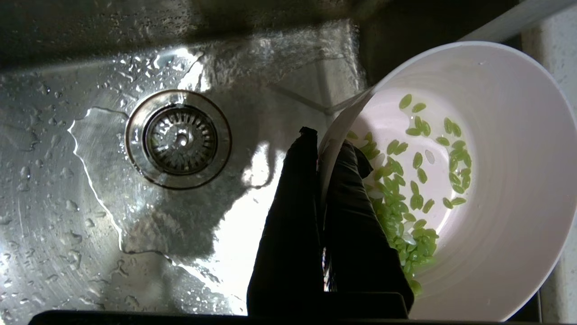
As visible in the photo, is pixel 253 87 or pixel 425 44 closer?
pixel 425 44

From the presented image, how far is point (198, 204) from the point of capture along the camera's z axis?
365 millimetres

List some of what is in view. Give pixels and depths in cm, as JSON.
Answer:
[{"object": "pale pink bowl", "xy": [496, 136], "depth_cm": 17.3}]

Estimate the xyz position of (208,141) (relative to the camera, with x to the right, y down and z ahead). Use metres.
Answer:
(-0.100, -0.031, 0.357)

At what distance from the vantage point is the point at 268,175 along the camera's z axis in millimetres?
379

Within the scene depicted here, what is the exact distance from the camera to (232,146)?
36.4 cm

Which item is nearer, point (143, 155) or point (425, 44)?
point (425, 44)

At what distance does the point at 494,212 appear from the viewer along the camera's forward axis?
0.178 metres

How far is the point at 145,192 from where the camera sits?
0.350 metres

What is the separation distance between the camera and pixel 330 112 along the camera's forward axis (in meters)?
0.385

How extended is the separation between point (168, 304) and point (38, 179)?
0.208 metres

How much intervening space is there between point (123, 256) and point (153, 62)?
0.761 feet

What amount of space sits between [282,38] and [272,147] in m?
0.133

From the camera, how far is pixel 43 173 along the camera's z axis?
12.68 inches

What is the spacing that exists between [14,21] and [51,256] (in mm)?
249

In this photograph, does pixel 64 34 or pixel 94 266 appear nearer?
pixel 64 34

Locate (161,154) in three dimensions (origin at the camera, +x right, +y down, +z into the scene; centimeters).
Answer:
(-15.3, -1.4, 34.7)

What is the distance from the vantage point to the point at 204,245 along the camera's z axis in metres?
0.373
